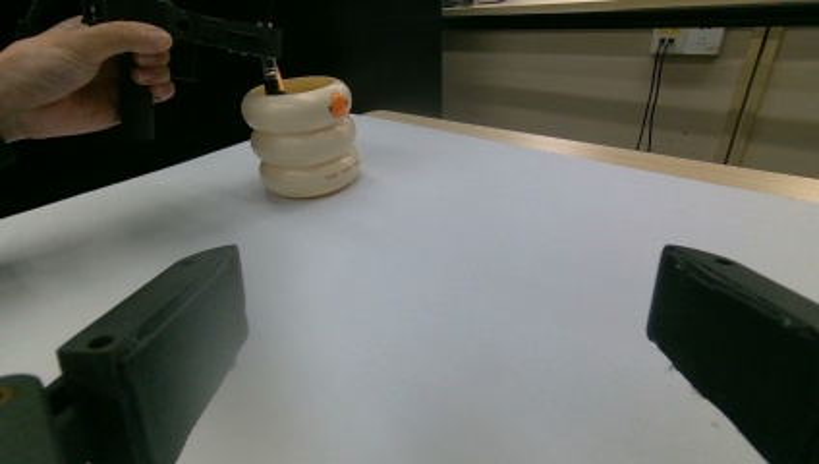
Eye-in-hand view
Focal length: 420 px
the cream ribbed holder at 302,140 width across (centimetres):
9.5
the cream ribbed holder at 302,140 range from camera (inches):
14.7
